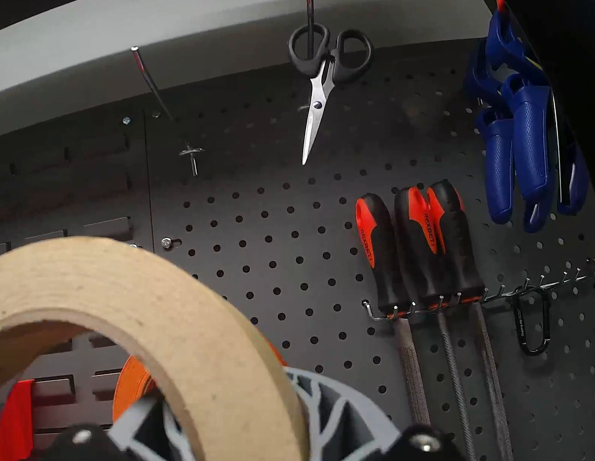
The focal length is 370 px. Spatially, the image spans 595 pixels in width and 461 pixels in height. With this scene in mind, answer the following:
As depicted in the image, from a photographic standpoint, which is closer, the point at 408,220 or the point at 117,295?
the point at 117,295

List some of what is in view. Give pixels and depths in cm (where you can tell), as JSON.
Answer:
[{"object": "bare hook", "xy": [153, 87]}, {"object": "cream tape roll", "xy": [100, 279], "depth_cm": 6.8}, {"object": "pegboard", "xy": [272, 263], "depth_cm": 34.1}]

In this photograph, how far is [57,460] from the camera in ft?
0.186

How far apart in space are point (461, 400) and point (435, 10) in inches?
22.42

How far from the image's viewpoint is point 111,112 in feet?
1.299

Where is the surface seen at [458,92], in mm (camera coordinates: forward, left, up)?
(394, -172, 147)

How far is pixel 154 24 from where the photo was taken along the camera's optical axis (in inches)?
22.60

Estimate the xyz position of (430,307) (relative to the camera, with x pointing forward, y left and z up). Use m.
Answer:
(0.305, -0.112, -0.063)

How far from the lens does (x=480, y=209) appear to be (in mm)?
354

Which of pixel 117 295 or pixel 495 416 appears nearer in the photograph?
pixel 117 295

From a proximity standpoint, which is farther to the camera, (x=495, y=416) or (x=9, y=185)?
(x=9, y=185)

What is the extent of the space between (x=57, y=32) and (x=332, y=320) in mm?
688

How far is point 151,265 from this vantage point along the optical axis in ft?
0.231

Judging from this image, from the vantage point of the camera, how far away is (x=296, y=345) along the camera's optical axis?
0.317 m

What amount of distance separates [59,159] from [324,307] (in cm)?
33.2

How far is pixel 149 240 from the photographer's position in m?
0.348

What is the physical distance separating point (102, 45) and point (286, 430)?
69.4 centimetres

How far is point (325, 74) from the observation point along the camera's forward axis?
0.272 m
